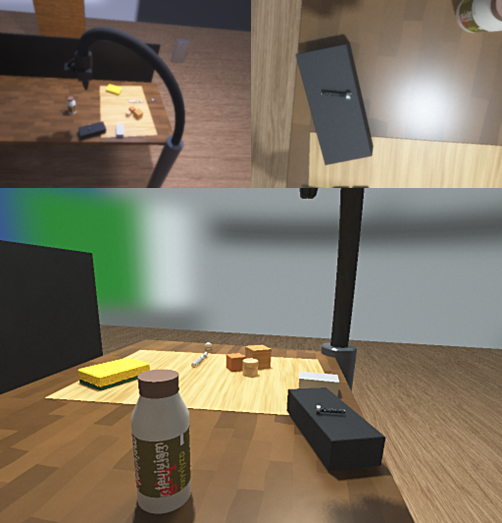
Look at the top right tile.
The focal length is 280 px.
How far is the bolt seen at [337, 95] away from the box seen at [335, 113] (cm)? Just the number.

2.4

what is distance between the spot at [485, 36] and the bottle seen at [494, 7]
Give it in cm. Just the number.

11.0

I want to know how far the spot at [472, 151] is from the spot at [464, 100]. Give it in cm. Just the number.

7.0

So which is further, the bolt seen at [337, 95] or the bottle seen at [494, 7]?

bolt

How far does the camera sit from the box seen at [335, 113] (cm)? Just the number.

32.4

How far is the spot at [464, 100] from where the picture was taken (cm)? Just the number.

35.1

